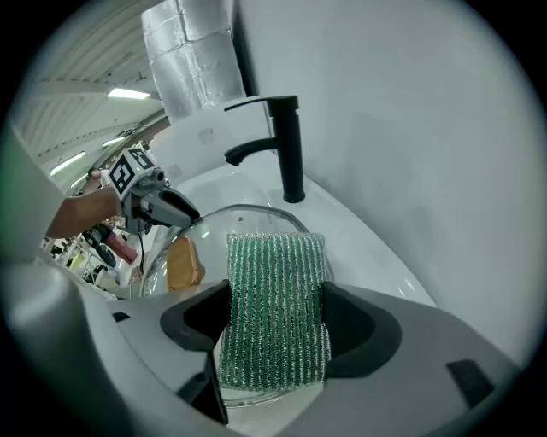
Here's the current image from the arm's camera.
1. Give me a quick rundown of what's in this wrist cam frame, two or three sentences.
The gripper is holding a green, ribbed scrubbing sponge over a white sink or basin, with a clear glass lid or dish and a tan-brown object behind it. A black faucet stands at the back, and a second gripper with a black-and-white marker is on the left. Further back there's a silvery wrapped stack and a cluttered room with ceiling lights.
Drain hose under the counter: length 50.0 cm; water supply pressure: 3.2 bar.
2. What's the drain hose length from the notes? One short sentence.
The drain hose is 50.0 cm long.
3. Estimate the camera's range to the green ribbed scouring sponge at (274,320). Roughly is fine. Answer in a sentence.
It's about 0.07 meters away.
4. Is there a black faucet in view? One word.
Yes
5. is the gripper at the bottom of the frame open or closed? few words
Partly open, gripping the sponge
